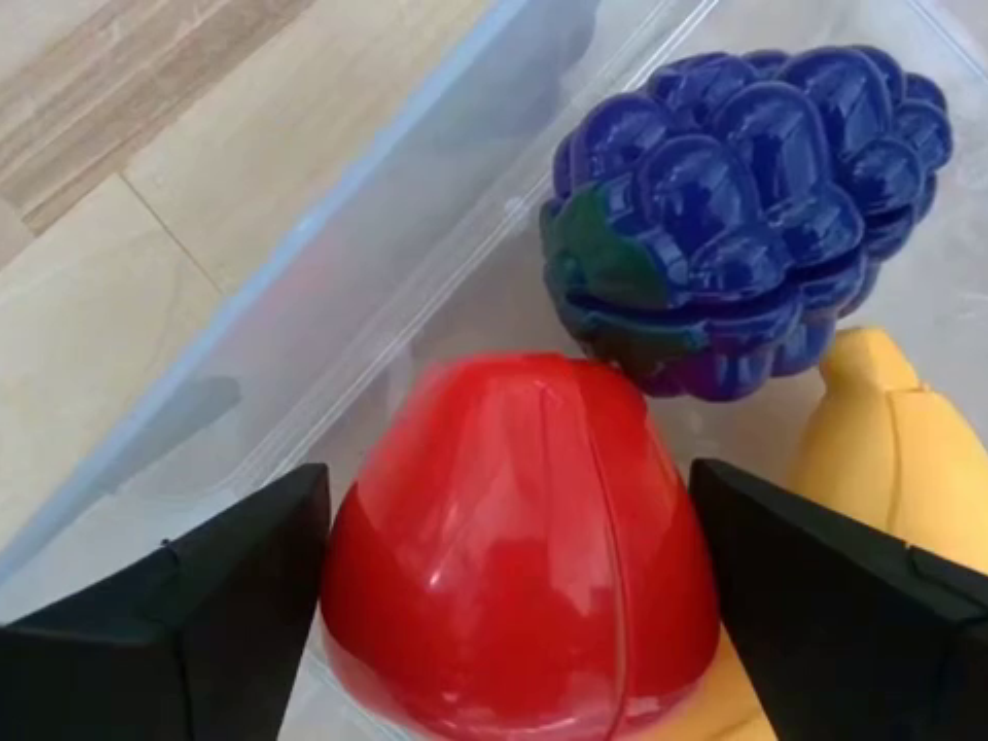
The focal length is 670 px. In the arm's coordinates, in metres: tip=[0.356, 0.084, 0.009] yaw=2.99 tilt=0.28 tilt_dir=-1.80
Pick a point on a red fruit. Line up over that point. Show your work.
Red fruit: pixel (513, 554)
Going straight down, the gripper lands at: (508, 487)
Offset right in the image ≈ -0.003 m
Offset up in the image ≈ 0.001 m
Image right, in the arm's axes = (cos(yaw), sin(yaw)) = (cos(2.99), sin(2.99)) = (-0.989, 0.151)
Image up, in the arm's axes = (-sin(yaw), cos(yaw)) = (-0.151, -0.989)
Move = offset right · image right + offset up · image up = -0.003 · (-0.989, 0.151) + 0.001 · (-0.151, -0.989) = (0.003, -0.001) m
Target = tip + move = (0.356, 0.084) + (0.003, -0.001) = (0.359, 0.083) m
Distance to move = √(0.003² + (-0.001)²) = 0.003 m
Lined up already (within 0.02 m)? 0.003 < 0.02, so yes
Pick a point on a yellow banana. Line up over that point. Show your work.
Yellow banana: pixel (904, 474)
Going straight down, the gripper lands at: (508, 487)
Offset right in the image ≈ 0.057 m
Offset up in the image ≈ 0.006 m
Image right, in the arm's axes = (cos(yaw), sin(yaw)) = (cos(2.99), sin(2.99)) = (-0.989, 0.151)
Image up, in the arm's axes = (-sin(yaw), cos(yaw)) = (-0.151, -0.989)
Move = offset right · image right + offset up · image up = 0.057 · (-0.989, 0.151) + 0.006 · (-0.151, -0.989) = (-0.057, 0.003) m
Target = tip + move = (0.356, 0.084) + (-0.057, 0.003) = (0.299, 0.087) m
Distance to move = √((-0.057)² + 0.003²) = 0.057 m
Lined up already (within 0.02 m)? 0.057 ≥ 0.02, so no
